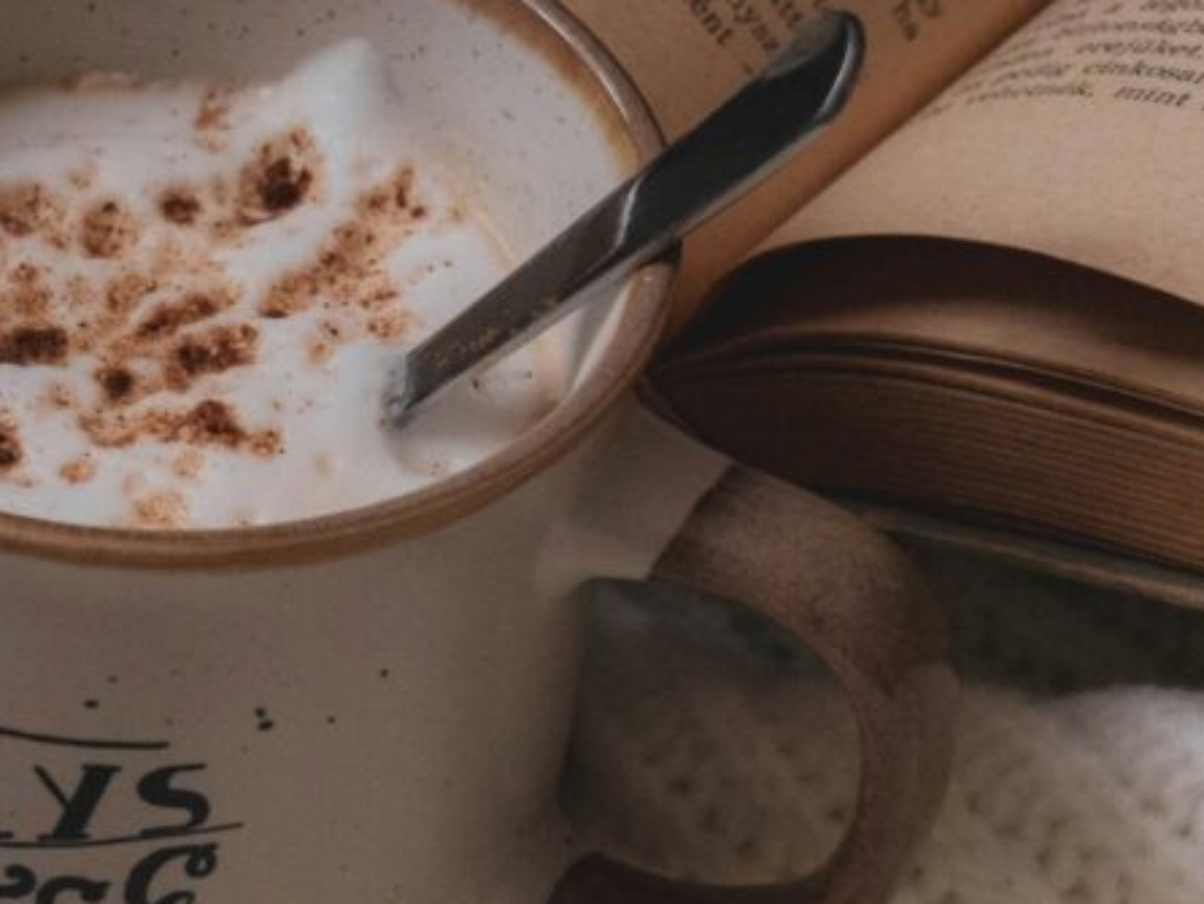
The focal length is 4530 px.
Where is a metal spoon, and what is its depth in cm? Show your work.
Position in the image: (649, 209)
Edge pixels: (390, 408), (859, 41)
Apparent size = sqrt((859 - 390)^2 + (408 - 41)^2) = 596 px
Real size: about 5.1 cm
Depth = focal length * real size / apparent size = 4530 * 5.1 / 596 = 38.8 cm
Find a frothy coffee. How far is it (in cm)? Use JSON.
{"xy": [122, 303], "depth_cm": 42.1}
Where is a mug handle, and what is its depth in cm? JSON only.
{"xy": [894, 756], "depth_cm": 40.2}
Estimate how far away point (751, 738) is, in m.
0.457
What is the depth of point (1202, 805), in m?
0.432
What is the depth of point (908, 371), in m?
0.443
